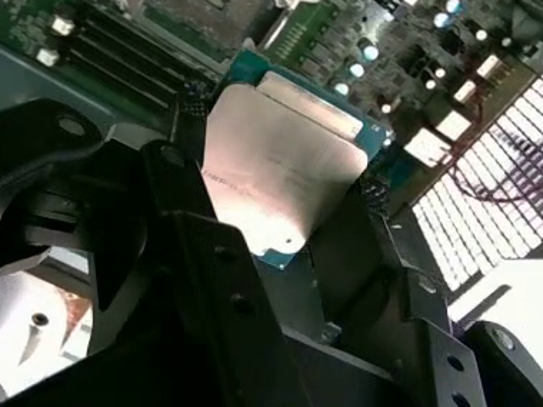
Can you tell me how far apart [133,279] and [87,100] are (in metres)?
0.258

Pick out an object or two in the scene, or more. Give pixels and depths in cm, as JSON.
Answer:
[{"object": "cpu", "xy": [280, 172], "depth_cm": 14.5}]

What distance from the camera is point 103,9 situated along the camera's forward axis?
304mm

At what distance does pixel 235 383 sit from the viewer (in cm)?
6.5

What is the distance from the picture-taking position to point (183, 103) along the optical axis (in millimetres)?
135

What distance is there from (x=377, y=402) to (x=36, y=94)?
290 millimetres

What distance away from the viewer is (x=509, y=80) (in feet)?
1.057

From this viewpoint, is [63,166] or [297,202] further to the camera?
[297,202]

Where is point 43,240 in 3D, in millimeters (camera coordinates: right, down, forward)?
(-41, 7, 100)

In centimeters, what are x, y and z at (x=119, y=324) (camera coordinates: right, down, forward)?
(-2.5, 2.0, 9.3)

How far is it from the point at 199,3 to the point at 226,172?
19.3 cm

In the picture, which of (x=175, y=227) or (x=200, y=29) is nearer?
(x=175, y=227)

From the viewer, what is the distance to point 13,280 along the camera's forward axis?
394 millimetres

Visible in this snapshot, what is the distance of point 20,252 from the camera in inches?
3.84

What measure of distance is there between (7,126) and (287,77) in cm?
6.6

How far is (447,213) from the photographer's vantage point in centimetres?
31.2

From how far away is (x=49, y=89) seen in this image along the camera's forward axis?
0.319 m

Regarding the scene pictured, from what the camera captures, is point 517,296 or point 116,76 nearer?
point 517,296
